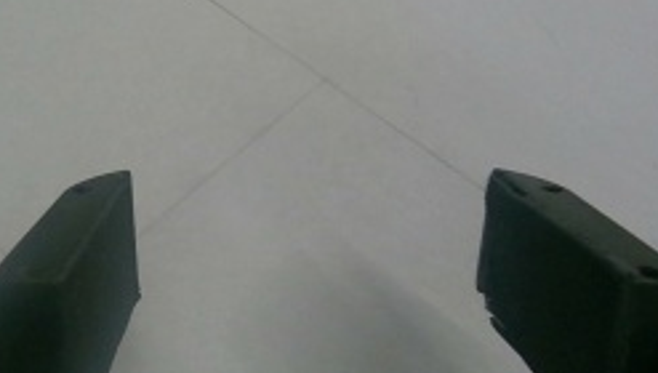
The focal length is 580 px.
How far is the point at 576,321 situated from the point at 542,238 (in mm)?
12

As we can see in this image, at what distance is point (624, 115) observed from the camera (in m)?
0.163

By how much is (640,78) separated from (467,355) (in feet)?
0.316

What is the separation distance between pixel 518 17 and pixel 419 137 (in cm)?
5.5

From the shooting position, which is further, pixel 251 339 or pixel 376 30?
pixel 376 30

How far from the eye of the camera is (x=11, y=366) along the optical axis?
0.211ft

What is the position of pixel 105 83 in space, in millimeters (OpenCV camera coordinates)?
(-63, -29, 157)

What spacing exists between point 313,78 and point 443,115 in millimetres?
37

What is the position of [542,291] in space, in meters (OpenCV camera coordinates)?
(0.030, 0.015, 0.086)

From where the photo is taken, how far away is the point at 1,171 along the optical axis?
0.460ft

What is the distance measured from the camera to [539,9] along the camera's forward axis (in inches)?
7.12

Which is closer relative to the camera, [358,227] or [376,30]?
[358,227]

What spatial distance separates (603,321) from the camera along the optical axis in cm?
7.5

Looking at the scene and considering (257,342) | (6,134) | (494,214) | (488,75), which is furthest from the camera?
(488,75)

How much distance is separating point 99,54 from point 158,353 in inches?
3.53

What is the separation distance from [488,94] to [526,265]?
8.3 cm

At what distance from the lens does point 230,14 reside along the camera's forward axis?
172 mm

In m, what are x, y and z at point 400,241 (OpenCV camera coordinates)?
(0.016, 0.013, 0.139)

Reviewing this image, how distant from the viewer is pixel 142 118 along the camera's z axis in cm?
15.2

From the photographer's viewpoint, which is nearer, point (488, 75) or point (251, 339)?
point (251, 339)

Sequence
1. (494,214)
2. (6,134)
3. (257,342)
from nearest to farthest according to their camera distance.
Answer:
(494,214), (257,342), (6,134)

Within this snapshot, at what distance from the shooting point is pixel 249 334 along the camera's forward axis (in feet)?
0.411

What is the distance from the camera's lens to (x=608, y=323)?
7.4cm
